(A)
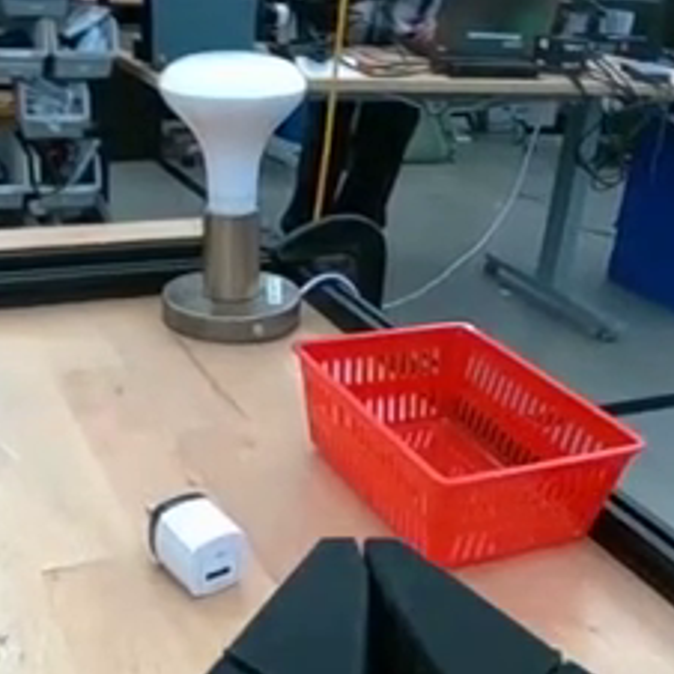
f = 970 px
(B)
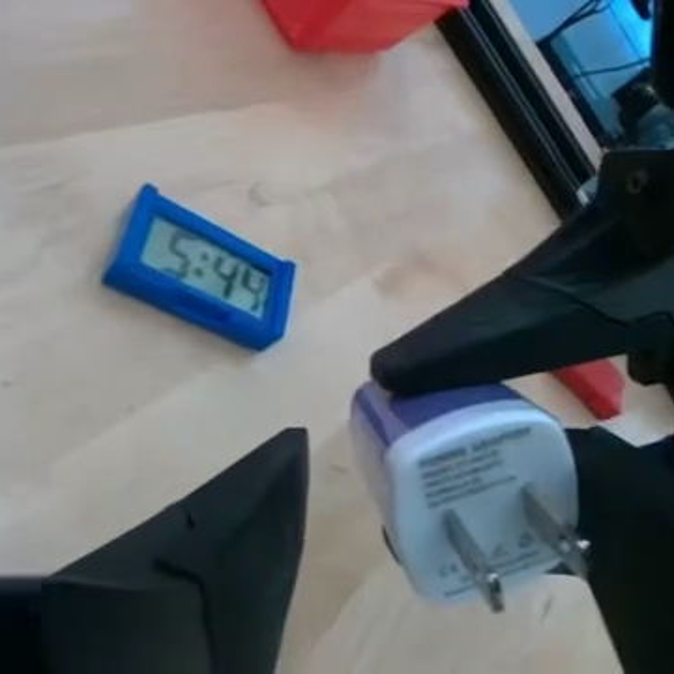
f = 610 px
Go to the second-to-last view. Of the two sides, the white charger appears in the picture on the left.
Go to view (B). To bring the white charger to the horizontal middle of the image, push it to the left.
